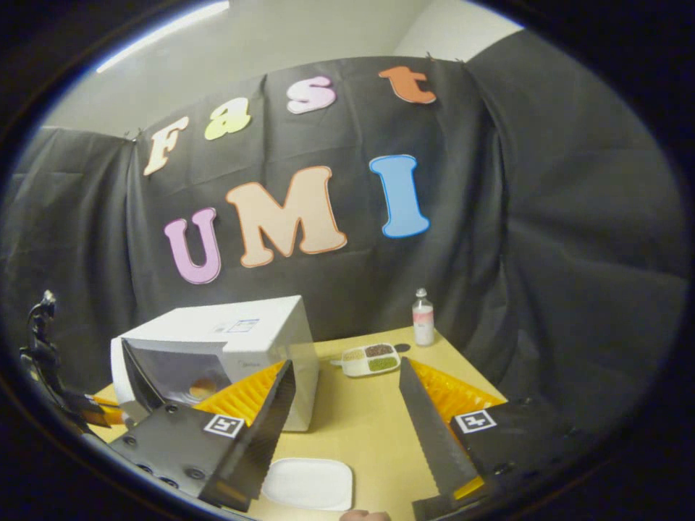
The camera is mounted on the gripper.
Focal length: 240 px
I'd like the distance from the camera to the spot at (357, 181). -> Approx. 68.5 centimeters
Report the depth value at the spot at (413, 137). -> Approx. 64.9 centimeters
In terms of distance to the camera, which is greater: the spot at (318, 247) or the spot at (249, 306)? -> The spot at (318, 247)
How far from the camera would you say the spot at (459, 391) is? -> Approx. 9.2 centimeters
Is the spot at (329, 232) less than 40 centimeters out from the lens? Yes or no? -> No
